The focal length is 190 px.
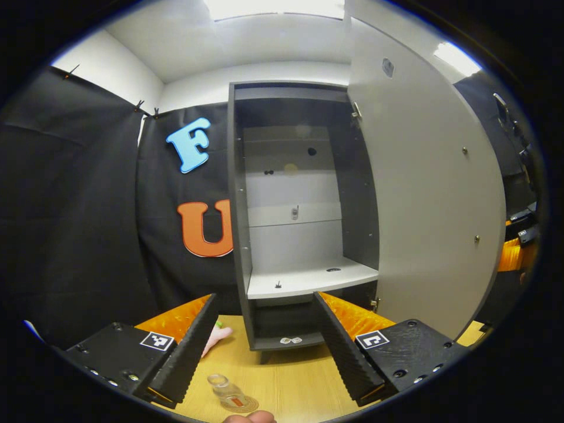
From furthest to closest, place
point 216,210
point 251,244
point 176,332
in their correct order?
point 216,210 → point 251,244 → point 176,332

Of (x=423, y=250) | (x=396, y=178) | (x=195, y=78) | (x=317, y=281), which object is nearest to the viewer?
(x=423, y=250)

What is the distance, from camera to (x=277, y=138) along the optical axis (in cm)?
65.6

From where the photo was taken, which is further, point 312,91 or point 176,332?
point 312,91

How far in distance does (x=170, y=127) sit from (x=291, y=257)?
40.81 inches

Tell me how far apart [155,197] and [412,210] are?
995 mm

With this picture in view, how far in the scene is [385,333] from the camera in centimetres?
6.7

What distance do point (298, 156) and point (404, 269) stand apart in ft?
1.754

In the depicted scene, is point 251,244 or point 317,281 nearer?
point 317,281

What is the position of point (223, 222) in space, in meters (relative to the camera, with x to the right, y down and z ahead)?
(-0.256, 0.054, 0.794)

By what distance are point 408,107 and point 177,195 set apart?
3.079 ft

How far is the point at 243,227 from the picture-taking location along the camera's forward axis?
44.3 centimetres

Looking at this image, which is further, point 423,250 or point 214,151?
point 214,151

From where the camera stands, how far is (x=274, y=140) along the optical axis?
0.653 metres

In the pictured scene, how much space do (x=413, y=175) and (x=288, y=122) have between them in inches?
19.23

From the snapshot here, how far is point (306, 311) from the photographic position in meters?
0.559

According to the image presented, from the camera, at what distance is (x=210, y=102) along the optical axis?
93.9 centimetres

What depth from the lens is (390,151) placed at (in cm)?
33.8

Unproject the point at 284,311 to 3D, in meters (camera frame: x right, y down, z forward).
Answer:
(0.015, 0.392, 0.569)

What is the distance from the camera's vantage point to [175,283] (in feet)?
2.387

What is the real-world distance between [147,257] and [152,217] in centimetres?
23.2

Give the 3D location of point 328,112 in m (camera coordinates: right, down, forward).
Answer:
(0.157, -0.368, 0.526)

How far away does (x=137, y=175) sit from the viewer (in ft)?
2.500
